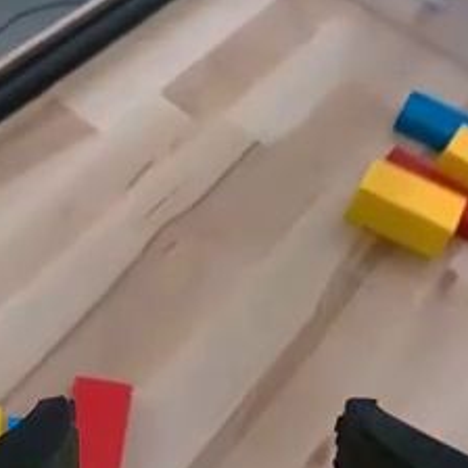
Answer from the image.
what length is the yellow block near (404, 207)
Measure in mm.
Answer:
I'd say 60 millimeters.
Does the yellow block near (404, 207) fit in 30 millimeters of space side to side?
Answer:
no
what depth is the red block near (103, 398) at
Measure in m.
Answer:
Depth: 0.336 meters.
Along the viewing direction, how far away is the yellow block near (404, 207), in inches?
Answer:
Depth: 15.6 inches.
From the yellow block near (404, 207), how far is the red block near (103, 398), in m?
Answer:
Estimated: 0.210 meters.
